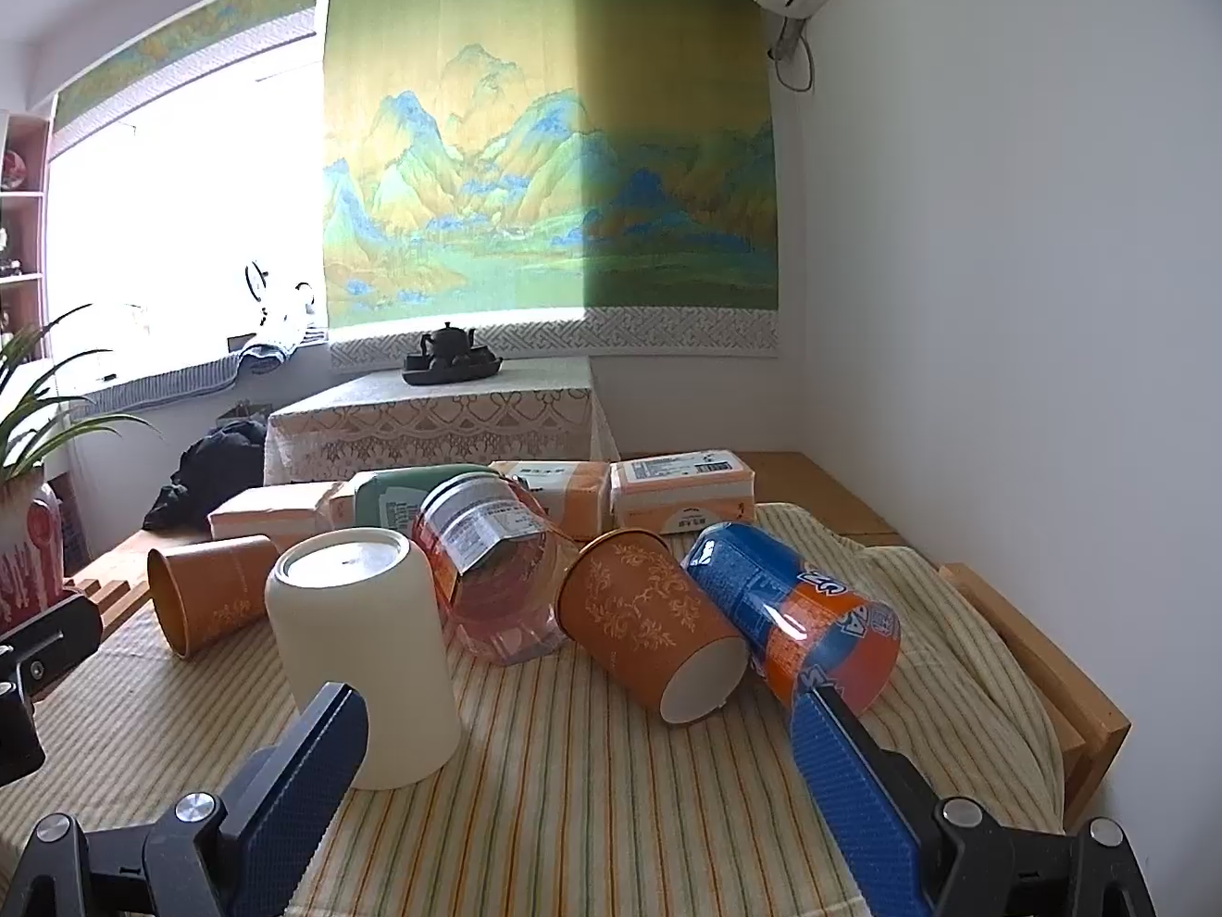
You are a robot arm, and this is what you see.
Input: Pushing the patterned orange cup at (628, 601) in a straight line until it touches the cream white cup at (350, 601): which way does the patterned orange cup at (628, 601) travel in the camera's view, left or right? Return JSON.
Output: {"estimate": "left"}
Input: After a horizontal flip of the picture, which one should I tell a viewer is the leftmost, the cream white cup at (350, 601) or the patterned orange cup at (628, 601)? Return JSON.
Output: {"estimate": "the patterned orange cup"}
